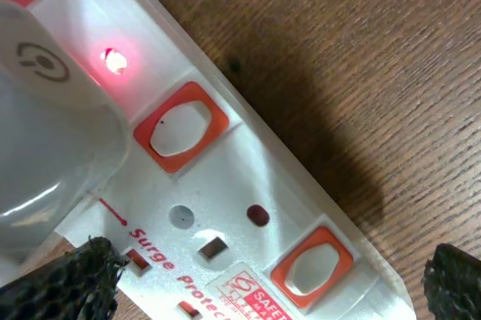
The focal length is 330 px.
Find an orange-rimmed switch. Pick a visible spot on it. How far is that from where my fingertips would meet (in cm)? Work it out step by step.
Where the fingertips would meet: at (275, 257), depth ≈ 9.5 cm
Orange-rimmed switch: at (317, 263), depth ≈ 9.4 cm
Forward = object depth - fingertip depth = 9.4 - 9.5 = -0.1 cm
Right of the fingertips ≈ 1.2 cm
Down from the fingertips ≈ 0.2 cm
Distance = √(forward² + right² + down²) = √((-0.1)² + 1.2² + 0.2²) = 1.2 cm
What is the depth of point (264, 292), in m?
0.095
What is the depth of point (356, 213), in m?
0.114
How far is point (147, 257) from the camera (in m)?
0.097
